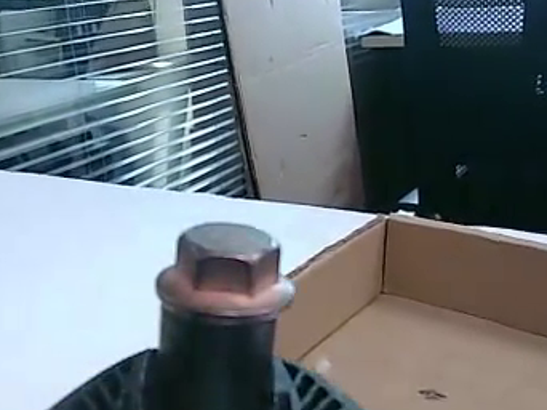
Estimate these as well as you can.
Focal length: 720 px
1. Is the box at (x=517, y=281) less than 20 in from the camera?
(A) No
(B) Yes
(B)
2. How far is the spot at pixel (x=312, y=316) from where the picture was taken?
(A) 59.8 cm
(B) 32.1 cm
(B)
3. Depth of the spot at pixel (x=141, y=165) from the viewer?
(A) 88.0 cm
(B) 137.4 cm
(B)
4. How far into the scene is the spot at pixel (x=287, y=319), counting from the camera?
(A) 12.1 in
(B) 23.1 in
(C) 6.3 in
(A)
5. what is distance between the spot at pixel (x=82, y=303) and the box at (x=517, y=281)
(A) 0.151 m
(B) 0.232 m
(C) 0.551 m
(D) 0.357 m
(B)
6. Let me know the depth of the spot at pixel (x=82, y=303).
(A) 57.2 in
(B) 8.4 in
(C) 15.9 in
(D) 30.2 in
(C)
